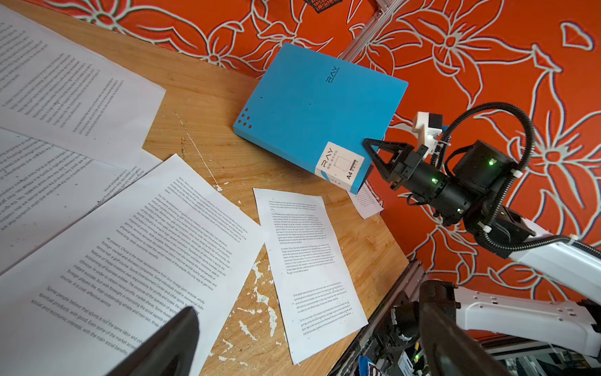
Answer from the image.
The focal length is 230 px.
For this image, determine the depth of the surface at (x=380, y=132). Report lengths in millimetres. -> 450
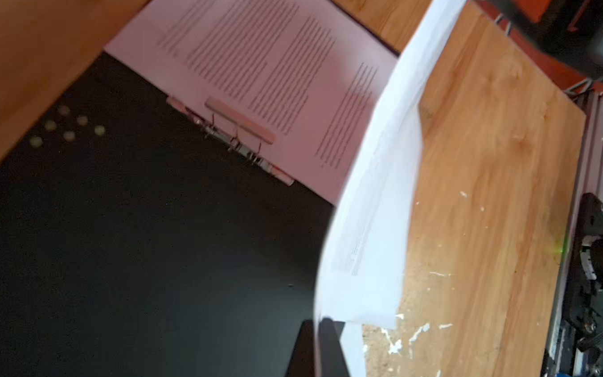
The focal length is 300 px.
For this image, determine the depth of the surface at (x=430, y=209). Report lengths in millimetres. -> 355
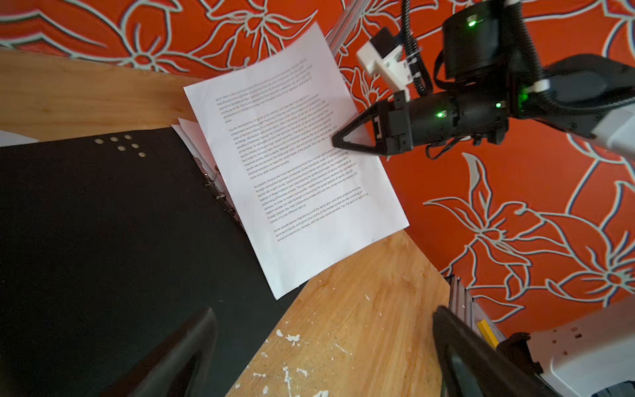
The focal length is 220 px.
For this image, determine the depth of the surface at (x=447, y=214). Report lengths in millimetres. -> 641
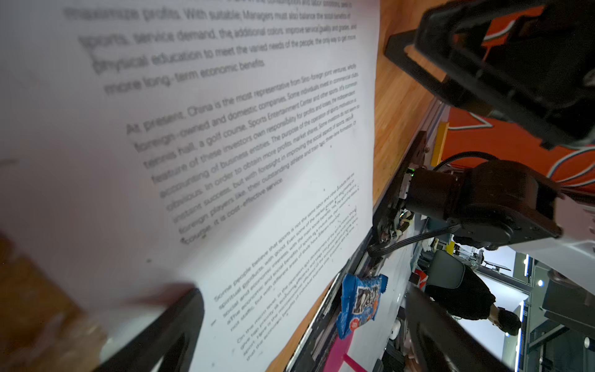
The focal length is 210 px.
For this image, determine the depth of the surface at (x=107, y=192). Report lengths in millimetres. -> 66
